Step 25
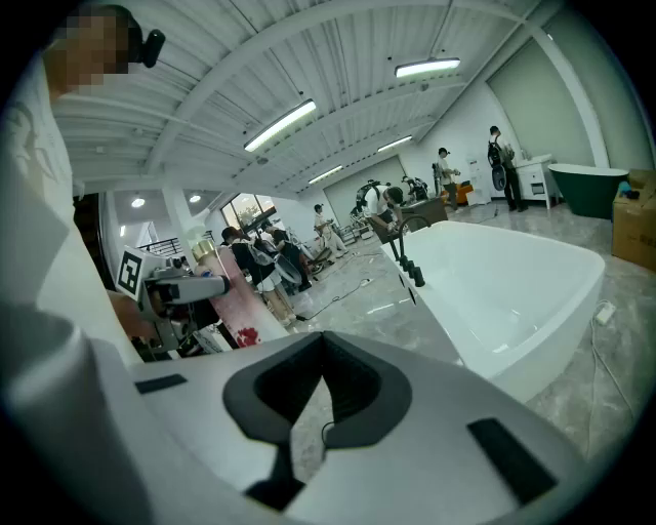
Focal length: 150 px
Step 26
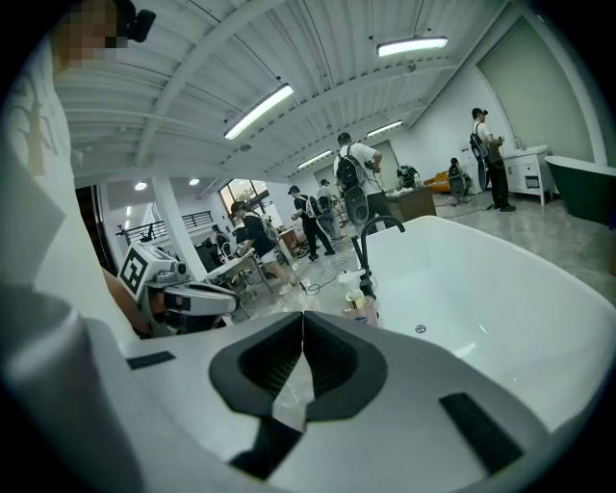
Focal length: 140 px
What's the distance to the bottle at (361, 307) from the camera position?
0.27 meters

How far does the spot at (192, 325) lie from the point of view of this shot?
0.19 meters

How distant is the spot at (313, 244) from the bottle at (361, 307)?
3.00 meters

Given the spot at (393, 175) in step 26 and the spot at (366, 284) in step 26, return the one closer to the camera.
The spot at (366, 284) in step 26

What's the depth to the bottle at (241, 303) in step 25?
0.19 meters

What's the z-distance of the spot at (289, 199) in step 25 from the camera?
4.69 meters

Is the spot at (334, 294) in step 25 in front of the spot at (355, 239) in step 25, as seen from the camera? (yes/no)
Yes

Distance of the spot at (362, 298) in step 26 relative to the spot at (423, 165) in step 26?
6.11 meters

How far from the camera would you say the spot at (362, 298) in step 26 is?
0.28 meters

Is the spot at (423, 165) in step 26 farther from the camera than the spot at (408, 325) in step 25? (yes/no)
Yes

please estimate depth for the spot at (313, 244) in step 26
3.28 meters

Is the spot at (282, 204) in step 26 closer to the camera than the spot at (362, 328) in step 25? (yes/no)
No

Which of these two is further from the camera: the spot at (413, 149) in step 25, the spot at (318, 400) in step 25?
The spot at (413, 149) in step 25

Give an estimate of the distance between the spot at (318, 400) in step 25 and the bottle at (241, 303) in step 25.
1.13 meters

